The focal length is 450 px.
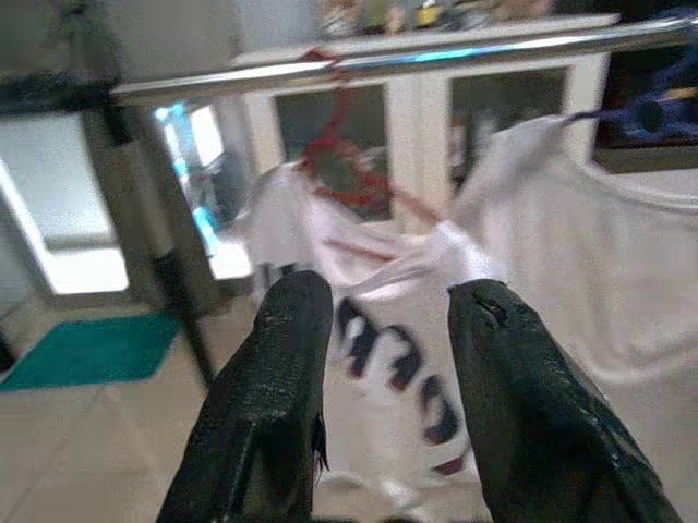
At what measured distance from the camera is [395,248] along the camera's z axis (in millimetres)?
414

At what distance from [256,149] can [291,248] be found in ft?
1.668

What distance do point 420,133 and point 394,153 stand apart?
0.220 feet

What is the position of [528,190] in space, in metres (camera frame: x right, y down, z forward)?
(0.188, -0.077, 0.478)

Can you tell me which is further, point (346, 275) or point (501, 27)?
point (501, 27)

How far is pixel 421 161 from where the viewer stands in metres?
0.953

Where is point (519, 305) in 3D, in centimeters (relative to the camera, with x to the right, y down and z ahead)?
(3.0, 0.8, 8.2)

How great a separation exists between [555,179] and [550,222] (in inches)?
1.85

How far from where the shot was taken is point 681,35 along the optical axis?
33.0 centimetres

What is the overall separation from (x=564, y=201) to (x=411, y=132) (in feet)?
1.687

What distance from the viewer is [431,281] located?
391 millimetres

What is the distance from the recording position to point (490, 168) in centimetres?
49.0

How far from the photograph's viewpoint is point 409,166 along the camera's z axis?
3.138 feet

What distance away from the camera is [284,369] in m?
0.067

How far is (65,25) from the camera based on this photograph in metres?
1.025

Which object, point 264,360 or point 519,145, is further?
point 519,145

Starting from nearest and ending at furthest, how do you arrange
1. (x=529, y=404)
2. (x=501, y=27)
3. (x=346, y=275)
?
(x=529, y=404), (x=346, y=275), (x=501, y=27)

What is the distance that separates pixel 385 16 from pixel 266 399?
44.84 inches

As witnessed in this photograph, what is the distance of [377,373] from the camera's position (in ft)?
1.578

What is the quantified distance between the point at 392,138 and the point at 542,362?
90.4cm

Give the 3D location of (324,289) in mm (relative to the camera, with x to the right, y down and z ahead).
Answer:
(-7, 6, 101)

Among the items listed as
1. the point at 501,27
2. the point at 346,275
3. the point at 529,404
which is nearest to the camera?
the point at 529,404

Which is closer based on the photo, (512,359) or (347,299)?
(512,359)
